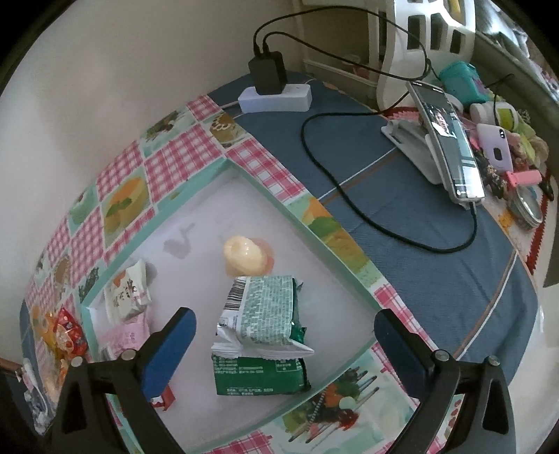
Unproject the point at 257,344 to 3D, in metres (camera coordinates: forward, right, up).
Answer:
(0.129, -0.017, -0.064)

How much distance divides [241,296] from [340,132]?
23.7cm

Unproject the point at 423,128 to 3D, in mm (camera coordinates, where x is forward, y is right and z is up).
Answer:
(212, 189, 159)

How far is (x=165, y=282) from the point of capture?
208mm

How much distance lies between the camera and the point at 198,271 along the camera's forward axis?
0.206 metres

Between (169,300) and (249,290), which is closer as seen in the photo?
(249,290)

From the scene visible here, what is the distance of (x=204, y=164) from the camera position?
0.266 meters

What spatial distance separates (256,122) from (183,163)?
12.7 cm

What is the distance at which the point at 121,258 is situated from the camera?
0.207m

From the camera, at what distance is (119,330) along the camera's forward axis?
6.10 inches

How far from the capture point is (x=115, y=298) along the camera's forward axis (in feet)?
0.629

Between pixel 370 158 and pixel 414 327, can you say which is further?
pixel 370 158

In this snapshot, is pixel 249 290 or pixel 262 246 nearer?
pixel 249 290

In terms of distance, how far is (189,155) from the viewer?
28.3cm

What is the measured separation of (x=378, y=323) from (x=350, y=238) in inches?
4.32

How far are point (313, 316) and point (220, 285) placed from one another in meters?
0.091

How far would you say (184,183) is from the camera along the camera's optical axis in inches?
10.19

